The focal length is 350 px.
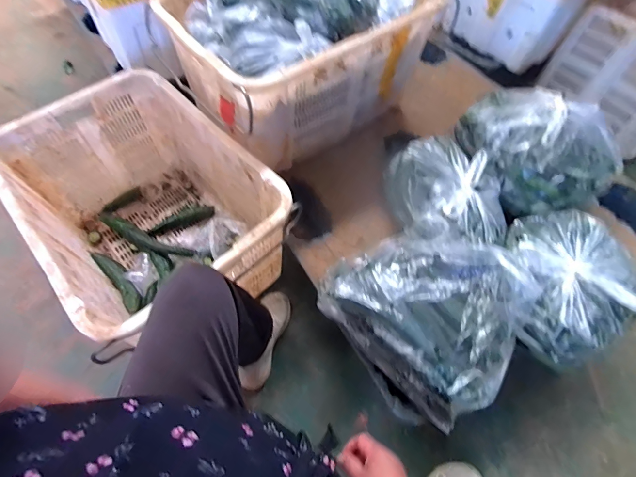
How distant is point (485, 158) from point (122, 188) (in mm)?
1096

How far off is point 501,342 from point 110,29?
4.703ft

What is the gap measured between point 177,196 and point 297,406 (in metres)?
0.768

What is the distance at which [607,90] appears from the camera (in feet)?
4.297

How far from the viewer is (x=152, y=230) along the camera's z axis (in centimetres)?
107.5

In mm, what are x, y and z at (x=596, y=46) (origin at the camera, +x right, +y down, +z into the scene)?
(968, -669, 1273)

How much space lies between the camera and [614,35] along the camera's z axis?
4.015 ft

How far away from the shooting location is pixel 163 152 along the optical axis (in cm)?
116.8

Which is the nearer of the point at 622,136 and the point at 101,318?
the point at 101,318

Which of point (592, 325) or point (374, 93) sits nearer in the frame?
point (592, 325)

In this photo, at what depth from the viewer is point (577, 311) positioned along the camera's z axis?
71.8 centimetres

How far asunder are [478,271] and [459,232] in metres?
0.130

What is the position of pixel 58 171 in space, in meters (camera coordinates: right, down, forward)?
(-0.741, -0.190, 0.963)

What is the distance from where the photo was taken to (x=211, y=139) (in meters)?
0.837

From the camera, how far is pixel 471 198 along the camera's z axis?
2.827ft

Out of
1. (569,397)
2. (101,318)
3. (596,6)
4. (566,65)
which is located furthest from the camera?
(566,65)

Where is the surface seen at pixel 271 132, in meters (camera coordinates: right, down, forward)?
(-0.115, -0.258, 0.849)

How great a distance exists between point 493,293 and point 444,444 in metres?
0.403

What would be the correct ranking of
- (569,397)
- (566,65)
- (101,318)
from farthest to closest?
(566,65) > (569,397) > (101,318)

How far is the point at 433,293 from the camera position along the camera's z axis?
70.7 centimetres

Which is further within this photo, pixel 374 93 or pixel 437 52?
pixel 437 52

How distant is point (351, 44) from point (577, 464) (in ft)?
3.549

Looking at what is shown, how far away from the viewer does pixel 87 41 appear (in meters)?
1.464
